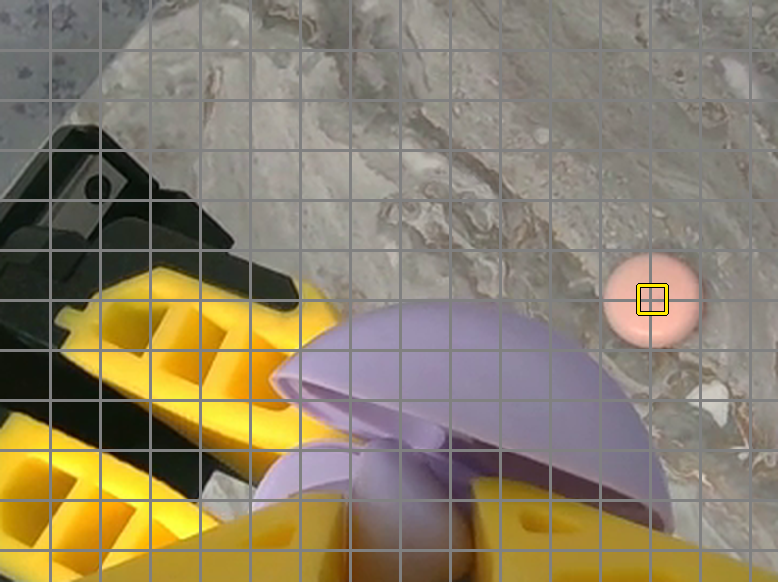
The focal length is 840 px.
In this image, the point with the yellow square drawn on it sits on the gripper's right.
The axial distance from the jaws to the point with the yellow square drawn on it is 294 mm.
